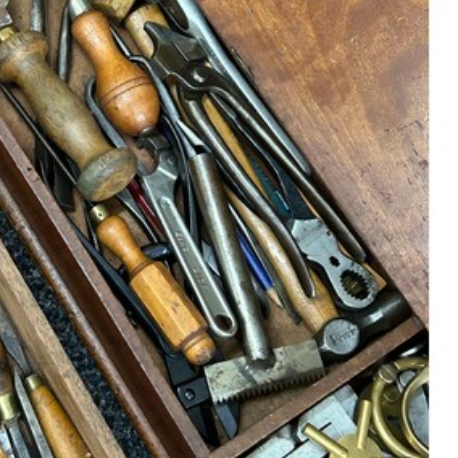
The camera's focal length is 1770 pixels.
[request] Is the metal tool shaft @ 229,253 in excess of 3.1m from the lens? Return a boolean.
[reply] False
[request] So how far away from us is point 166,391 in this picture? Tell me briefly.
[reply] 1.17m or so.
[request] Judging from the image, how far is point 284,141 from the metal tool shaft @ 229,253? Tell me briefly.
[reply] Just about 0.09m.
